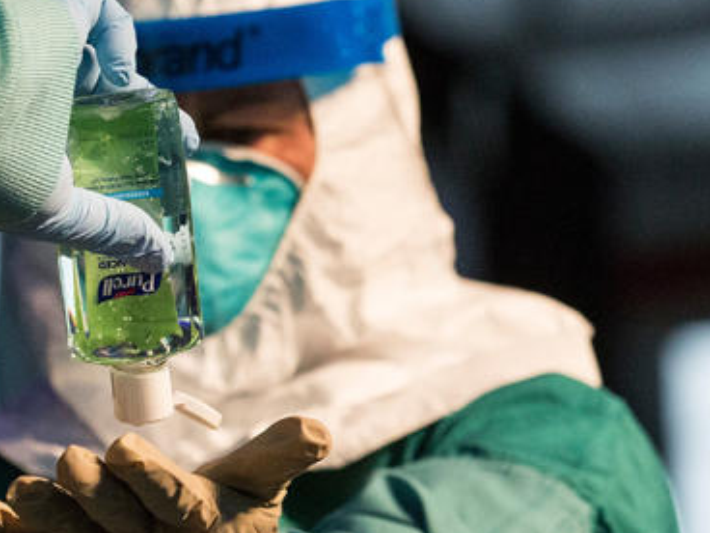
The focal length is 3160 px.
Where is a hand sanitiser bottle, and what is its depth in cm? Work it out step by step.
Position in the image: (116, 286)
Edge pixels: (124, 93), (143, 421)
Size in pixels = sqrt((143 - 124)^2 + (421 - 93)^2) = 329 px
True size ≈ 14.5 cm
Distance = focal length * true size / size in pixels = 3160 * 14.5 / 329 = 139.3 cm
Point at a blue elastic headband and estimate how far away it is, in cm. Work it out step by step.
Position in the image: (267, 43)
Edge pixels: (139, 60), (396, 26)
Size in pixels = sqrt((396 - 139)^2 + (60 - 26)^2) = 259 px
True size ≈ 13.7 cm
Distance = focal length * true size / size in pixels = 3160 * 13.7 / 259 = 167.2 cm
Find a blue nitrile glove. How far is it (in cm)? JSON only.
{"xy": [37, 132], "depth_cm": 122.6}
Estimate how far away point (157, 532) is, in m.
1.318
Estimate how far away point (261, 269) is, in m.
1.693
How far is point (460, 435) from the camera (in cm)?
163.6
